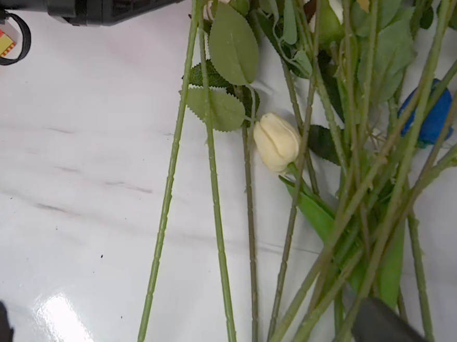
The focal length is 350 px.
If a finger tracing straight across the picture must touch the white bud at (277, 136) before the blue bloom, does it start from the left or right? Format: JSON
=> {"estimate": "left"}
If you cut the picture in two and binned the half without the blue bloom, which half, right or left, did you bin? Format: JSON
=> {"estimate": "left"}
